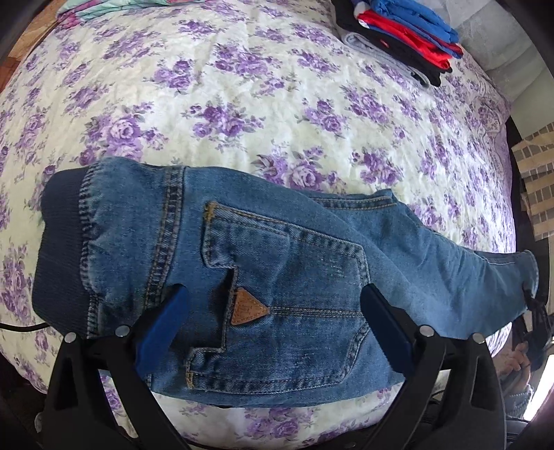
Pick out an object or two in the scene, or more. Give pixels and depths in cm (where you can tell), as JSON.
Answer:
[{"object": "bedspread", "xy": [242, 87], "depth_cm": 17.4}, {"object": "hem", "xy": [525, 273]}]

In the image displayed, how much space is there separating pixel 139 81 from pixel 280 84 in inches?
5.71

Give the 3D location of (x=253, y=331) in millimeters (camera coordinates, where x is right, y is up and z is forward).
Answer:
(-11, -59, 111)

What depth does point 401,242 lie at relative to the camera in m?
0.158

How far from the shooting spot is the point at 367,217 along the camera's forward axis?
0.496 ft

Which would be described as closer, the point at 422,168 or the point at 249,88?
the point at 249,88

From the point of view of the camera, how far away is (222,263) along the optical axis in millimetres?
108

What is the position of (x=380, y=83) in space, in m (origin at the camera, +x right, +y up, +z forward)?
(0.161, 0.221, 0.240)

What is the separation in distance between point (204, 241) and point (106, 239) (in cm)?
5.0

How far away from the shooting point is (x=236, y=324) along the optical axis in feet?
0.359

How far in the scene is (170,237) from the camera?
0.300ft

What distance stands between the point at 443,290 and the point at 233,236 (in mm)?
221

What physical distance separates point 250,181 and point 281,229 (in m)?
0.034

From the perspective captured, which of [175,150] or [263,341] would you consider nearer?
[263,341]

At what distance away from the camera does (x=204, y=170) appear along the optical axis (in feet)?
0.378

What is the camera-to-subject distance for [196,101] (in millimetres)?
158

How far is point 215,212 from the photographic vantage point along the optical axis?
103 mm

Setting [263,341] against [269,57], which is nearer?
[263,341]
